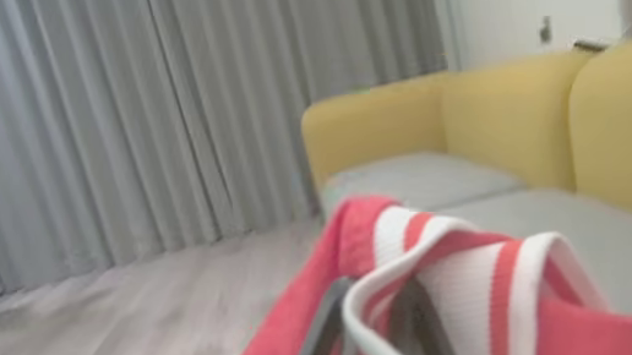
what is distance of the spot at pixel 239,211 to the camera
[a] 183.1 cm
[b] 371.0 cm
b
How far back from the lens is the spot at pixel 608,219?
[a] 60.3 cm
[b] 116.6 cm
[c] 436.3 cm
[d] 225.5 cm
b
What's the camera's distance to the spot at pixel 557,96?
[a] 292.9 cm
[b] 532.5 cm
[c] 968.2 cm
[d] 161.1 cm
d
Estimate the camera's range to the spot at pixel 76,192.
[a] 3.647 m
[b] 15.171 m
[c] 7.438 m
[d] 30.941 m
a
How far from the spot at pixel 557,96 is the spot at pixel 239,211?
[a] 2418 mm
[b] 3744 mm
a
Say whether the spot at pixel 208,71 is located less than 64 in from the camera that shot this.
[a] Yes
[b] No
b
